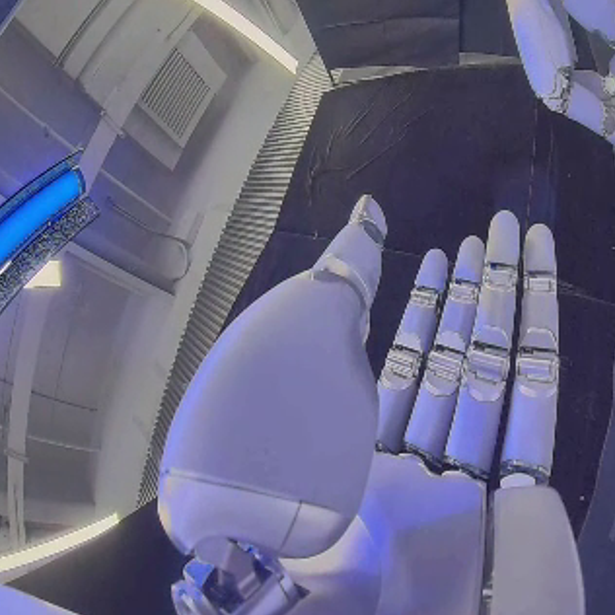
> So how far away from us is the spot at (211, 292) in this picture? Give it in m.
approximately 1.625 metres
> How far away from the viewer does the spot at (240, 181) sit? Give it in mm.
approximately 1915 millimetres
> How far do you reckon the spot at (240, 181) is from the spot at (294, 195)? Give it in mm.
approximately 851 millimetres
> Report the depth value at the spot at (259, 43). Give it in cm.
approximately 146.7 centimetres
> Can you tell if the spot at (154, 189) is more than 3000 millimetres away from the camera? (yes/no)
no
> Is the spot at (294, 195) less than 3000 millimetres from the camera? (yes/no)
yes
